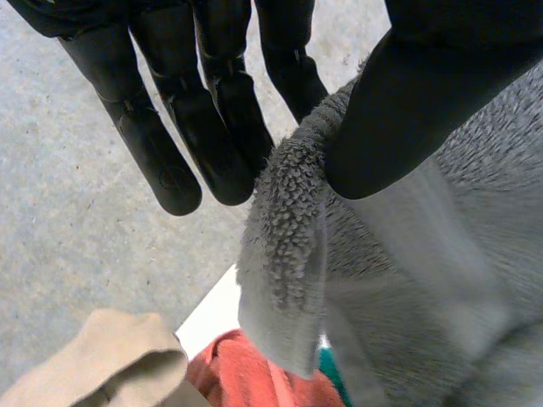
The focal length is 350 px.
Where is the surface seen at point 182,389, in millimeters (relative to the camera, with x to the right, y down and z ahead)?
(-74, 155, 282)

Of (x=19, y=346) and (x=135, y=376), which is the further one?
(x=19, y=346)

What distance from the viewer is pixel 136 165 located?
60.1 cm

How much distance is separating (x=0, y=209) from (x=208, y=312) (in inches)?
14.20

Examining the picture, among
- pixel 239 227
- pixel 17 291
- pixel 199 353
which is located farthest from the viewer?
pixel 239 227

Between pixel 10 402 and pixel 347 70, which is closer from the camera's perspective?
pixel 10 402

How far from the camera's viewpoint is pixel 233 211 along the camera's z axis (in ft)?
2.209

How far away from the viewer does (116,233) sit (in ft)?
1.933

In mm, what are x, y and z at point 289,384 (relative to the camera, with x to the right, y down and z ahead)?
(13, 137, 257)

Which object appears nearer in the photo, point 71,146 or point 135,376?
point 135,376

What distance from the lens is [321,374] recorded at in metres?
0.258

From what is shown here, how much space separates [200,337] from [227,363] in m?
0.279

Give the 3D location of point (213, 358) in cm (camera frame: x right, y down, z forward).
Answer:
(-5.3, 14.2, 31.3)

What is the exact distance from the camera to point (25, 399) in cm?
22.2

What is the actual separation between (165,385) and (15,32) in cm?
59.3

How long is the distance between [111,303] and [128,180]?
0.707 feet

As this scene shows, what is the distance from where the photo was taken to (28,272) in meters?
0.539

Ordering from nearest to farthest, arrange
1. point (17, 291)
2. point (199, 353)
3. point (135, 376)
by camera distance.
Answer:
point (135, 376)
point (199, 353)
point (17, 291)

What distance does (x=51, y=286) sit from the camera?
1.809 ft

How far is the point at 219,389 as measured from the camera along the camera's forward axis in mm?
269

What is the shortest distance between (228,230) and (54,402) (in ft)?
1.552

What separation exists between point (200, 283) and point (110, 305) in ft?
0.518

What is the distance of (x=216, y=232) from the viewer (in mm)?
660
